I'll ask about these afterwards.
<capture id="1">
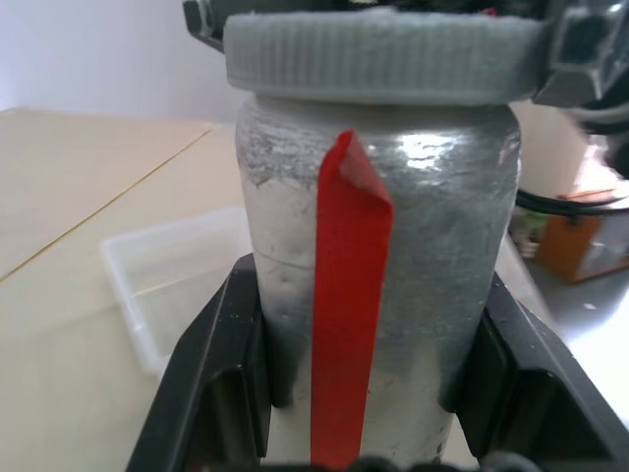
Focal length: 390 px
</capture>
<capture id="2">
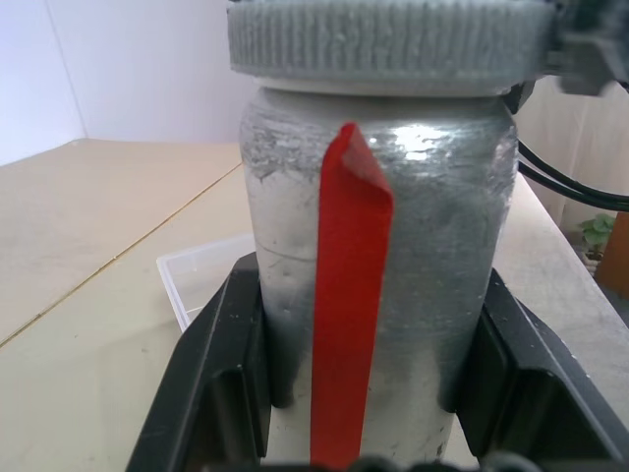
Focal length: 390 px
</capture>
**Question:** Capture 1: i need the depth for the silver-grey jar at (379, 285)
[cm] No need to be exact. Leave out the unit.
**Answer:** 6

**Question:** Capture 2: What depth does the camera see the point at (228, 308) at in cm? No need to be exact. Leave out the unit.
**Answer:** 7

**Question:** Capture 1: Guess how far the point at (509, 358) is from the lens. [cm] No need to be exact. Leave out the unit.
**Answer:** 6

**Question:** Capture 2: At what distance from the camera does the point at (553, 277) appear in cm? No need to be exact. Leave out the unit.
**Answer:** 31

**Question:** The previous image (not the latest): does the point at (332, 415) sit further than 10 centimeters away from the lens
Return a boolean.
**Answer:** false

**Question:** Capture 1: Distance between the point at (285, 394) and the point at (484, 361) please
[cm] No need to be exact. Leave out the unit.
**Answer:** 4

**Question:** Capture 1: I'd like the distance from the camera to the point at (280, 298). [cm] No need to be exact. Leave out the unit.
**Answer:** 6

